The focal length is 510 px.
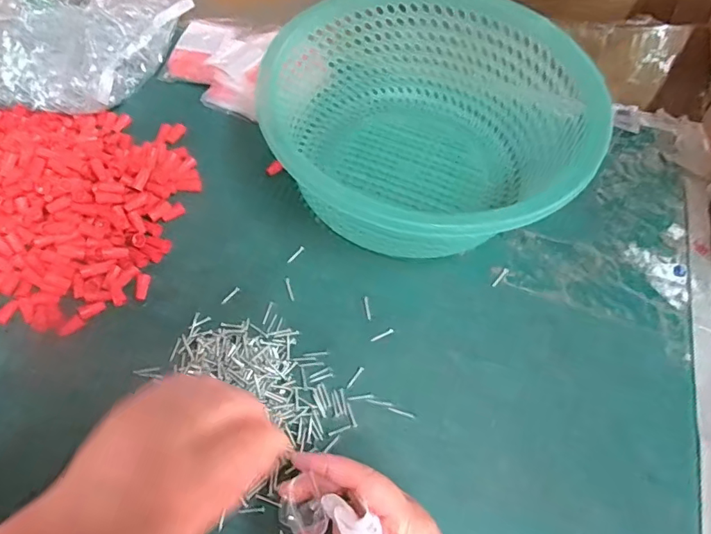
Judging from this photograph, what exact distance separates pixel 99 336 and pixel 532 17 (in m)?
0.469

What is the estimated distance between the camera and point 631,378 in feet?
1.421

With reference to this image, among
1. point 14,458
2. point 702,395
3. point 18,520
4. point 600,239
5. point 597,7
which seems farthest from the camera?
point 597,7

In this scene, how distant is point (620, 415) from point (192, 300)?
1.140ft

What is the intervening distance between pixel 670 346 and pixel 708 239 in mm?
122

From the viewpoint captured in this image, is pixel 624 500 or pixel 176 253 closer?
pixel 624 500

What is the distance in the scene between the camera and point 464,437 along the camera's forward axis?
1.317ft

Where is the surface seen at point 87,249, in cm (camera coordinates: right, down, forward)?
(-23.4, -1.5, 41.9)

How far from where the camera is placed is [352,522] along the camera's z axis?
0.268 metres

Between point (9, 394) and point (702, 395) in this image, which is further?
point (702, 395)

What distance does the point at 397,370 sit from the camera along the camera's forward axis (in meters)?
0.413

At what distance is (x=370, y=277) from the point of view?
45.1cm

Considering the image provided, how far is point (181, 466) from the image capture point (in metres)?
0.220

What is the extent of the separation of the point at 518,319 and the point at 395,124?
242 mm

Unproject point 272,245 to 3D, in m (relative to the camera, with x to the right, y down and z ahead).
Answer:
(-0.077, -0.019, 0.460)

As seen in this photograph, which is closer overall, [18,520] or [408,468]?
[18,520]

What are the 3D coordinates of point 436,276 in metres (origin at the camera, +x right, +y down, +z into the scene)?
(0.068, 0.009, 0.459)

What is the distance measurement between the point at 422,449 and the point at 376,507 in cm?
12.1

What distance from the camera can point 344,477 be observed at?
290 millimetres

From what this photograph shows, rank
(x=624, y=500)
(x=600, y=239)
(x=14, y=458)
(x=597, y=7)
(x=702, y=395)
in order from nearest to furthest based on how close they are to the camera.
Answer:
(x=14, y=458) → (x=624, y=500) → (x=702, y=395) → (x=600, y=239) → (x=597, y=7)

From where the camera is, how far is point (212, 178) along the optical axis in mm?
491

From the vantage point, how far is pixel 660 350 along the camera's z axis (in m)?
0.451

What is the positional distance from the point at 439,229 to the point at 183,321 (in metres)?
0.242
